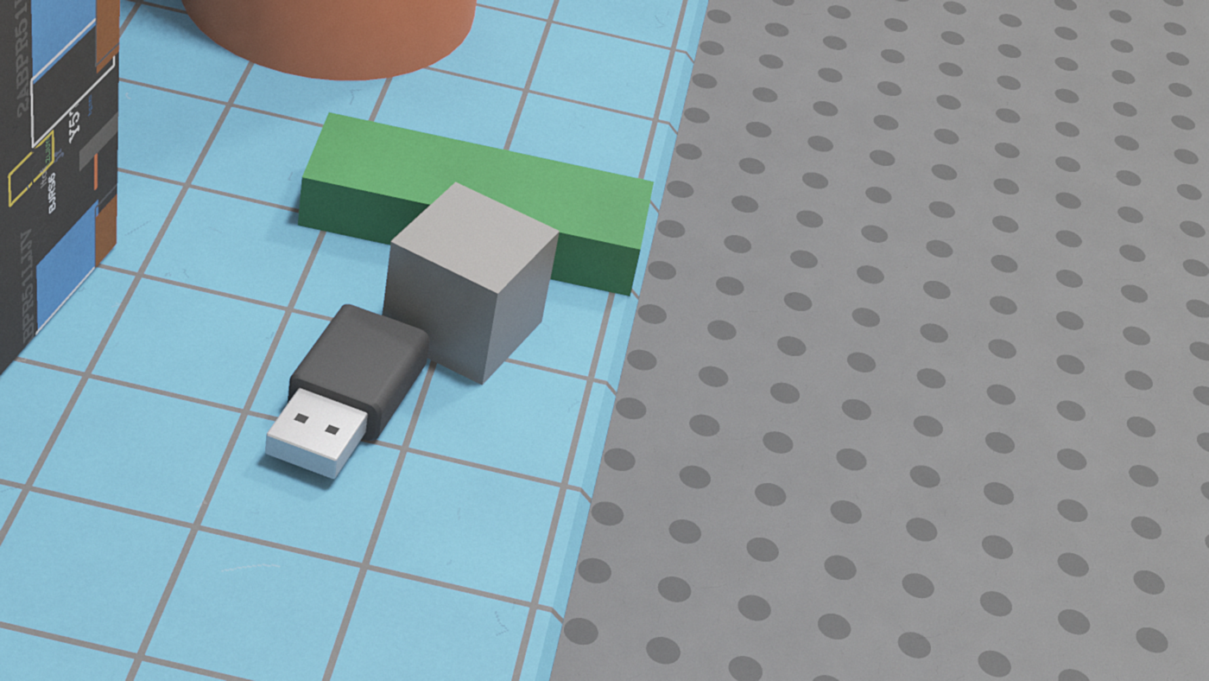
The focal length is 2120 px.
Which one's further back, the spot at x=265, y=412 or the spot at x=648, y=455? Reply in plain English.
Out of the spot at x=265, y=412 and the spot at x=648, y=455, the one further from the camera is the spot at x=648, y=455.
distance from camera to the spot at x=17, y=85? Reply in plain English.
Relative to the camera, the spot at x=17, y=85 sits at a depth of 307 mm.
Say how far the spot at x=433, y=163 is from the spot at x=17, y=85. Reply in plain English.
Straight-line distance, the spot at x=433, y=163 to the spot at x=17, y=85: 90 mm.
does the block at x=418, y=168 sit closer to the lens than the spot at x=781, y=612 does
Answer yes or no.
Yes.
Camera distance of the plug at x=346, y=389? Reply in plain English.
In camera coordinates, the plug at x=346, y=389 has a depth of 334 mm.
is the spot at x=343, y=66 further away than 900 mm from cam
Answer yes or no.
No.
Roughly how far is the block at x=418, y=168 from the plug at x=346, y=389 in the actual scene? Reply in plain English.
Taking depth into account, the block at x=418, y=168 and the plug at x=346, y=389 are 57 mm apart.
